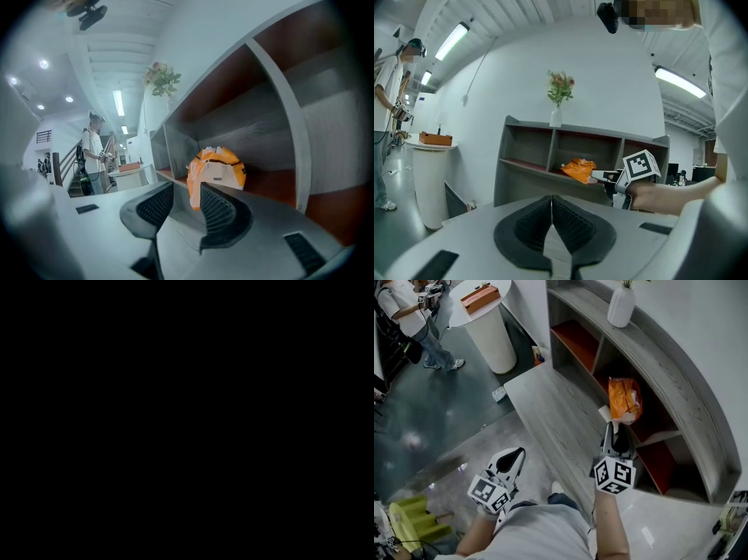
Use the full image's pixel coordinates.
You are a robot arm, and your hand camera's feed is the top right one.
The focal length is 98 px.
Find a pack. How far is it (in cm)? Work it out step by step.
Location: (578, 170)
Edge pixels: (574, 179), (581, 158)
Size in pixels = sqrt((581 - 574)**2 + (179 - 158)**2) = 22 px
Physical size ~ 10.0 cm
Depth = focal length * physical size / size in pixels = 98 * 10.0 / 22 = 44.5 cm
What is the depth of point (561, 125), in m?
0.542
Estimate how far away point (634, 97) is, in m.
0.496
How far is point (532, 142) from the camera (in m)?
0.626
